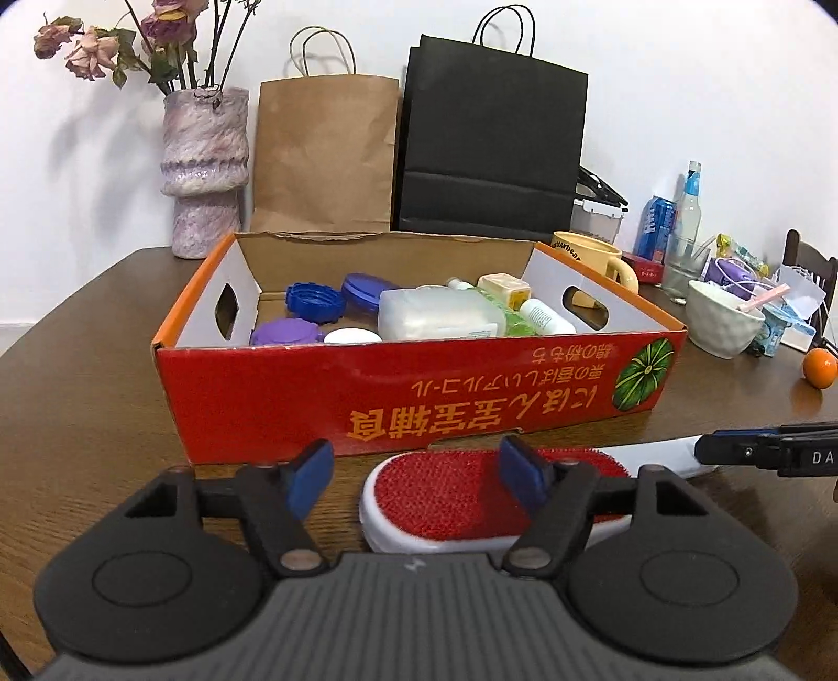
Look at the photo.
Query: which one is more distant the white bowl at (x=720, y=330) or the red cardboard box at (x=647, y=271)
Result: The red cardboard box.
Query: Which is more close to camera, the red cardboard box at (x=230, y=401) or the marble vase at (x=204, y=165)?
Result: The red cardboard box.
